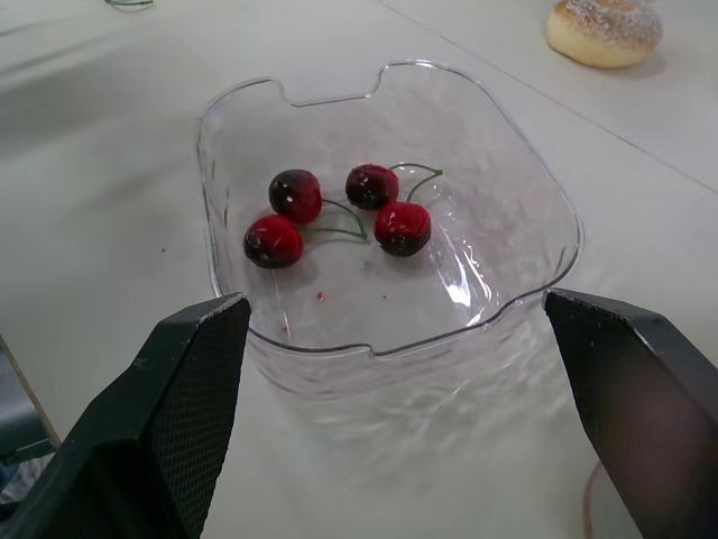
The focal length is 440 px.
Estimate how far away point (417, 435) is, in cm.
20.2
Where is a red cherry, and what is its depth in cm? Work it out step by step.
Location: (273, 240)
Edge pixels: (244, 241), (302, 241)
Size in the image = 302 - 244 = 58 px
True size ≈ 3.0 cm
Distance = focal length × true size / size in the image = 440 × 3.0 / 58 = 22.8 cm
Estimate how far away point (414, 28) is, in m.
0.40
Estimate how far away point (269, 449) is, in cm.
19.6
